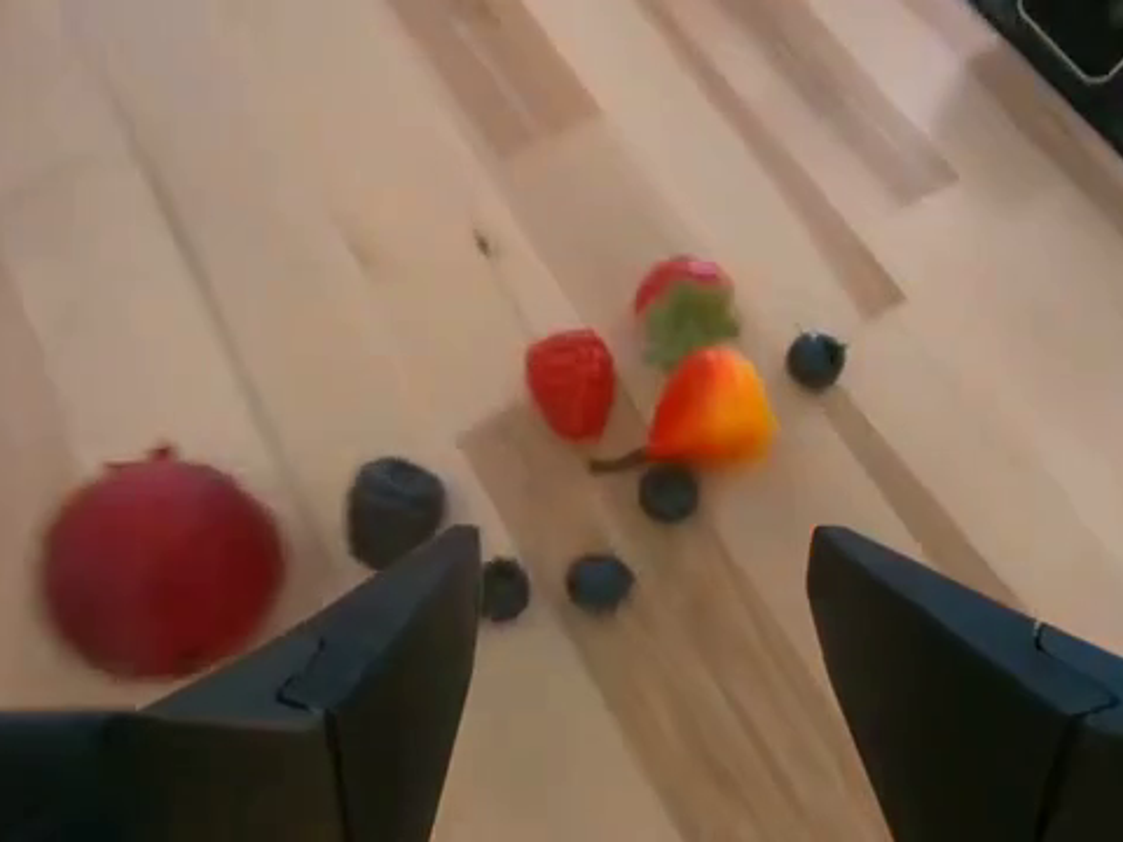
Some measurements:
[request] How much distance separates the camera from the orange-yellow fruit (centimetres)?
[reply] 17.8 cm
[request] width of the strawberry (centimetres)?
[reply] 2.2 cm
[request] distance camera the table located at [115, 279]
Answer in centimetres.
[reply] 20.9 cm
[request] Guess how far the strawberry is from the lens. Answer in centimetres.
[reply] 18.7 cm
